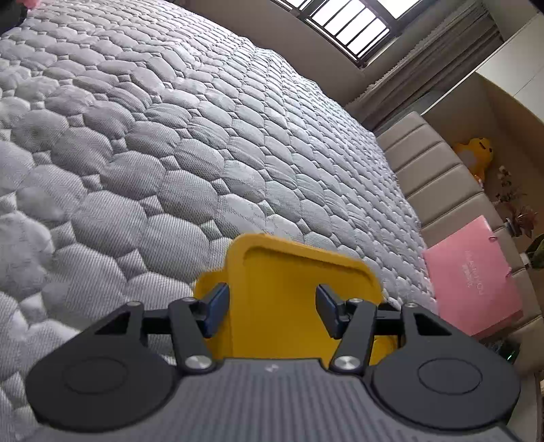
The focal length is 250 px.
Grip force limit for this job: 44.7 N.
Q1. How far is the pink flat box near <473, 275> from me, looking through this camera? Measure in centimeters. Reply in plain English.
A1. Roughly 54.8 cm from the viewpoint.

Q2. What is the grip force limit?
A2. 44.7 N

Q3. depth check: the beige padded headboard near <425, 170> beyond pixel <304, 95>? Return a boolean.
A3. True

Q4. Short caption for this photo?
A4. Gripper over a quilted bed

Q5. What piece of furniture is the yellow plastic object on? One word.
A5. bed

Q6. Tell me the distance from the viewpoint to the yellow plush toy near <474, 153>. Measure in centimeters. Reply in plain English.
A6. About 119.4 cm from the camera.

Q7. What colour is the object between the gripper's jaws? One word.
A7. yellow

